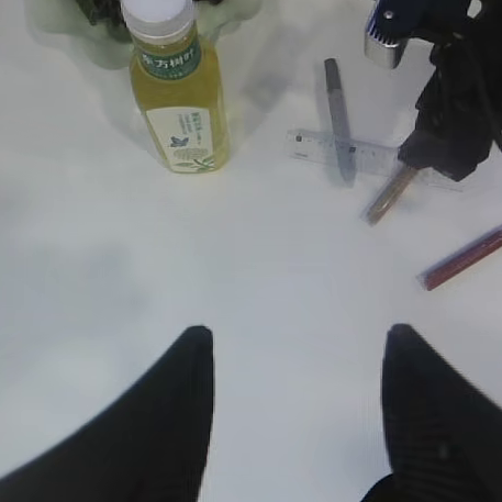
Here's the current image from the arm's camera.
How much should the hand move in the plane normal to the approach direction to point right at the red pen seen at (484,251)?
It's 16.8 centimeters to the right and 12.3 centimeters down.

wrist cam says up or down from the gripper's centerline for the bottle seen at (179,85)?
It's up.

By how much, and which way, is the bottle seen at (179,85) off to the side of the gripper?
Should be 7.6 centimeters to the left.

